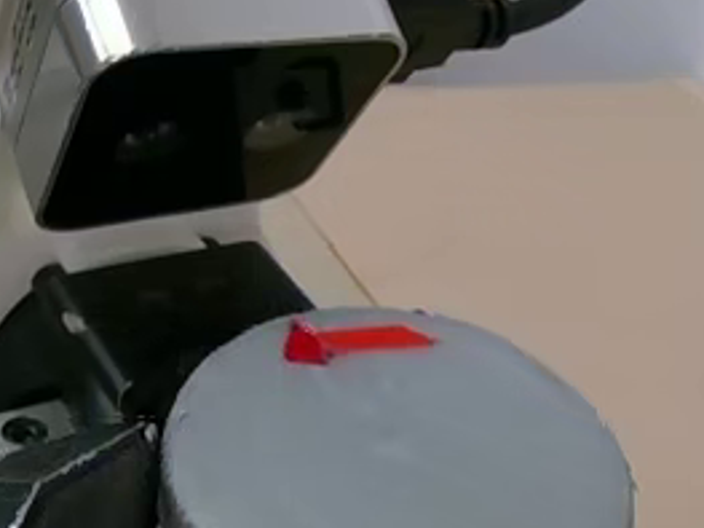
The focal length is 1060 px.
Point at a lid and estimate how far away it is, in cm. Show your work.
Pixel: (389, 465)
Edge pixels: (160, 484), (630, 518)
Apparent size = sqrt((630 - 160)^2 + (518 - 484)^2) = 471 px
Physical size ≈ 4.4 cm
Depth = focal length * physical size / apparent size = 1060 * 4.4 / 471 = 9.9 cm
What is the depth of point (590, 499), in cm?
10.1
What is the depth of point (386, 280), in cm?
52.6
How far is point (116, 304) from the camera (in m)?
0.152
